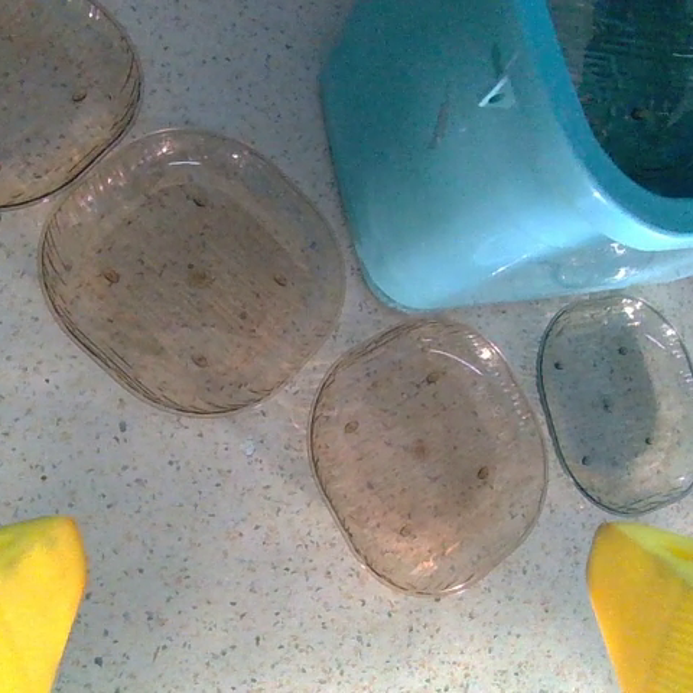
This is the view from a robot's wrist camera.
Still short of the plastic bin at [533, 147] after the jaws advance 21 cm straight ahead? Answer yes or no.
no
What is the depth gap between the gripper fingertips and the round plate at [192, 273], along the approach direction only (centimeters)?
22.0
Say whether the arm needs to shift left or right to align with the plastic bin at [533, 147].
right
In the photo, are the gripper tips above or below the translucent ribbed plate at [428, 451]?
below
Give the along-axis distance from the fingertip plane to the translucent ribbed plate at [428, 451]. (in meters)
0.202
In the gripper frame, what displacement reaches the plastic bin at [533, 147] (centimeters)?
6.2 right / 4.8 up / 11.9 forward
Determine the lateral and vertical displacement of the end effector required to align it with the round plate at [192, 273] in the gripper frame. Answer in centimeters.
7.8 left / 3.1 down
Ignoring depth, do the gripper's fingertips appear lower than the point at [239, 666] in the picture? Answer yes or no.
no
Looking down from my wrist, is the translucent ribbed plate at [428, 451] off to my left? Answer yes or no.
no
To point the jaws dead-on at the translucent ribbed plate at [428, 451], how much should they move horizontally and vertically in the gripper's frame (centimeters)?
5.5 right / 13.4 down
